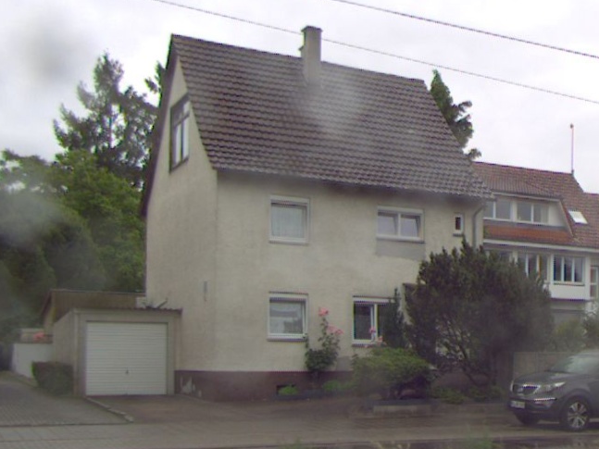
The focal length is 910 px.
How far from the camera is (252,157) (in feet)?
85.8

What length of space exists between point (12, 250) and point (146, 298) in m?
19.3

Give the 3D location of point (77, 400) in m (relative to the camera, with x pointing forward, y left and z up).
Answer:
(23.71, 5.47, -4.27)

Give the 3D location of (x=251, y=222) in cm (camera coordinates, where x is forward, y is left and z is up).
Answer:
(2584, 125, 1)

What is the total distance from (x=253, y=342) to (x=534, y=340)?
7743 millimetres

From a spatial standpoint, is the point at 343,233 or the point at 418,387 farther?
the point at 343,233

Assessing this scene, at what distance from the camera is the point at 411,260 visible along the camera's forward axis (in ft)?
90.3

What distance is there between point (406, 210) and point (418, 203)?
44cm

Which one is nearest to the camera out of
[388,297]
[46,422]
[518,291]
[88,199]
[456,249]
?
[46,422]

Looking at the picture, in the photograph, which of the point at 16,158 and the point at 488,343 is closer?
the point at 488,343

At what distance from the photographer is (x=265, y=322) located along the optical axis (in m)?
25.8

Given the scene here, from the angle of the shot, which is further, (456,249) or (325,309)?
(325,309)

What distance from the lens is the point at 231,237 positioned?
25.6m

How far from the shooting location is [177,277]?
28.8 m

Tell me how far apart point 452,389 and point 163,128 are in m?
14.1

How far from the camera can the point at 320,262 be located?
26433 millimetres

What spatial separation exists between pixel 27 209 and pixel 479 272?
113ft

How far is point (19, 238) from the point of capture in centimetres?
5040

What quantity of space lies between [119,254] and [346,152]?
36966 mm

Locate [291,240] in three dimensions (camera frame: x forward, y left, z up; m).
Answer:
(26.22, 0.18, -0.45)

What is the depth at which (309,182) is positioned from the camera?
87.5 ft

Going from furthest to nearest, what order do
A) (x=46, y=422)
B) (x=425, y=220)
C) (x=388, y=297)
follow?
(x=425, y=220) > (x=388, y=297) > (x=46, y=422)

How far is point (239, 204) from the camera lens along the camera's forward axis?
25777mm
